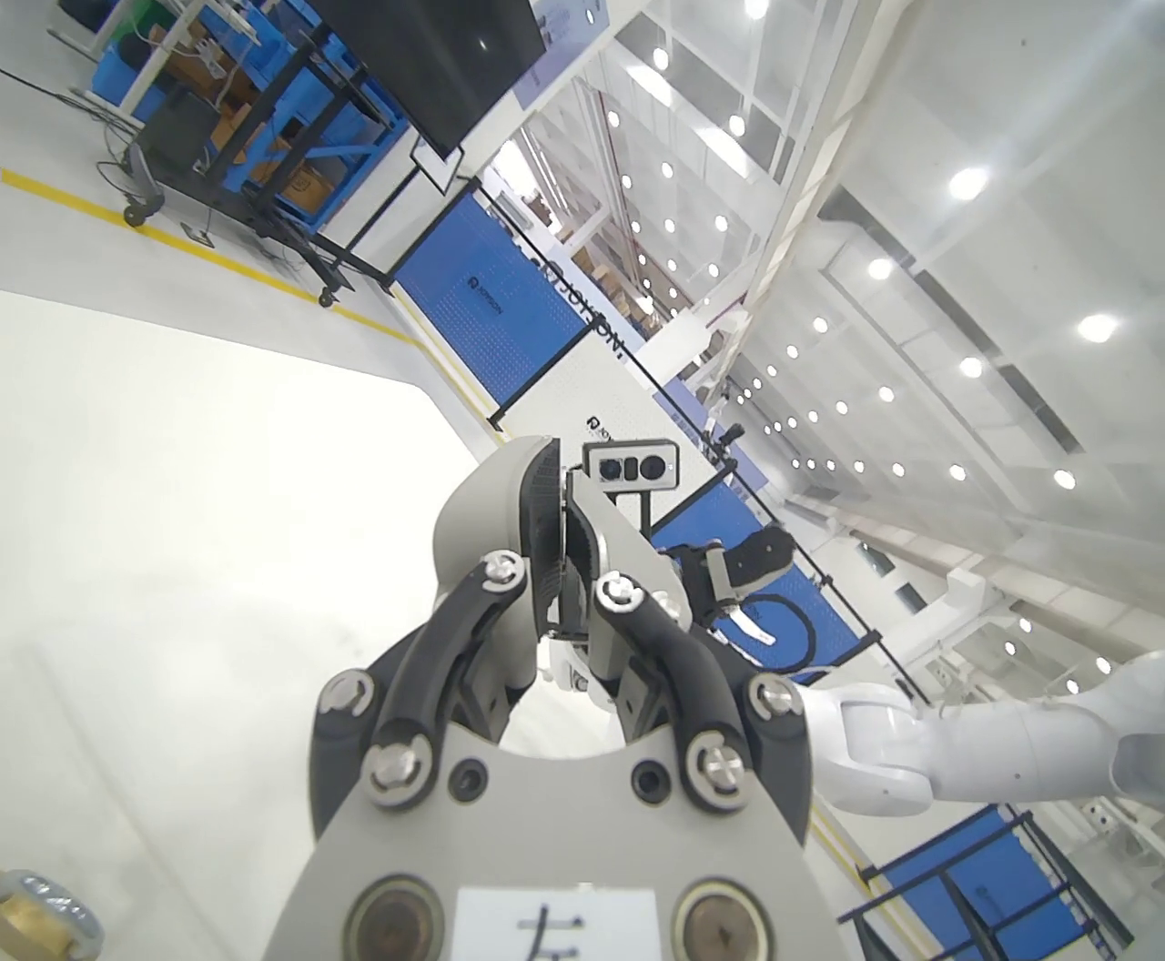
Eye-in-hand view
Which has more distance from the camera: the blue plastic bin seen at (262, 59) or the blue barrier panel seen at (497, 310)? The blue barrier panel is deeper.
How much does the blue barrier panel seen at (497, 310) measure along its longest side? Somewhere around 51.9 in.
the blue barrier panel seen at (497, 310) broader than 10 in yes
